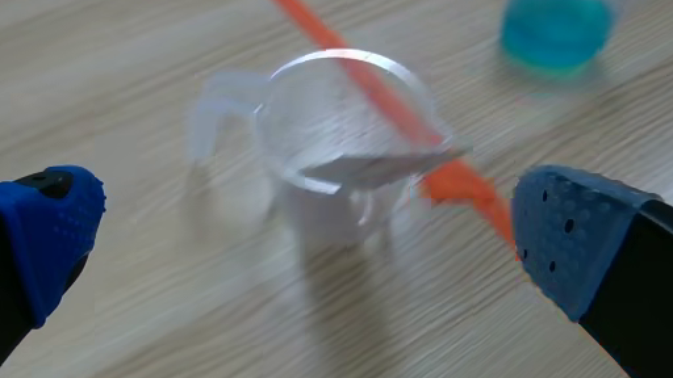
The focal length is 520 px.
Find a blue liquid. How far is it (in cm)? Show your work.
Pixel: (556, 25)
Edges: (506, 13), (606, 41)
Apparent size = √((606 - 506)² + (41 - 13)²) = 104 px
Real size ≈ 7.7 cm
Distance = focal length · real size / apparent size = 520 · 7.7 / 104 = 38.5 cm
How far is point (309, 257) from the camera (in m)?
0.315
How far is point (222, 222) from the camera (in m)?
0.331
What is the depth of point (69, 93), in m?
0.399
